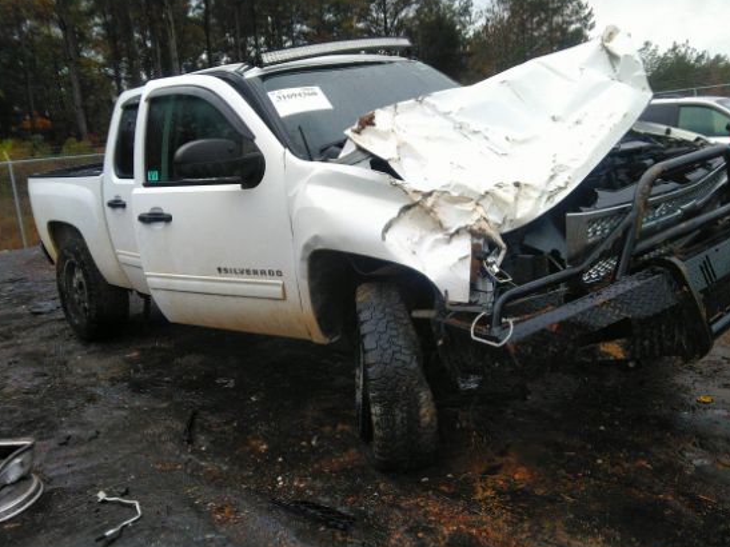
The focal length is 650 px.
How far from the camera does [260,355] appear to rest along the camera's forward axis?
4.91 meters

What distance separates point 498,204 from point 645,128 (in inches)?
79.8

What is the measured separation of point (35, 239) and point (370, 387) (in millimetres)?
11850

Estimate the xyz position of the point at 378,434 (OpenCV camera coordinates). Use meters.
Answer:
(0.06, 0.70, 2.82)

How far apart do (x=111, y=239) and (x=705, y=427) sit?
4091 mm

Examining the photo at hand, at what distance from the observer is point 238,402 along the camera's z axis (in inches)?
161

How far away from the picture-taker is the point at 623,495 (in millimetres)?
2724

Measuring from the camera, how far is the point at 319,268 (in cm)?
332

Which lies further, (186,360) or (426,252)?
(186,360)

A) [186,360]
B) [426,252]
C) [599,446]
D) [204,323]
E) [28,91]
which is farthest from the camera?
[28,91]

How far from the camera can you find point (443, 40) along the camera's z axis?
95.2 feet

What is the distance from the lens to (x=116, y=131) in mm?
4925

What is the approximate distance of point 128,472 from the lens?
3.33 meters

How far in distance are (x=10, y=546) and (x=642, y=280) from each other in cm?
285

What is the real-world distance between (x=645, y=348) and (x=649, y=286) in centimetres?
25

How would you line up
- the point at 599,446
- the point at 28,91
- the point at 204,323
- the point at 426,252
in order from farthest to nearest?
the point at 28,91
the point at 204,323
the point at 599,446
the point at 426,252

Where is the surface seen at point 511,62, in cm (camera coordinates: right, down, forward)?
(776, -1118, 3459)

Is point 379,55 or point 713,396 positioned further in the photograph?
point 379,55

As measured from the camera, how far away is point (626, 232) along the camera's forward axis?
2.67 metres

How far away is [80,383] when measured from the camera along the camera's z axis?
4.68 meters

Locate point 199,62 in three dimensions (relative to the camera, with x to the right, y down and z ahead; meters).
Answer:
(-8.05, -10.30, 32.10)

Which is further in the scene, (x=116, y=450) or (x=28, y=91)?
(x=28, y=91)

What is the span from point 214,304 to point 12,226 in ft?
33.8
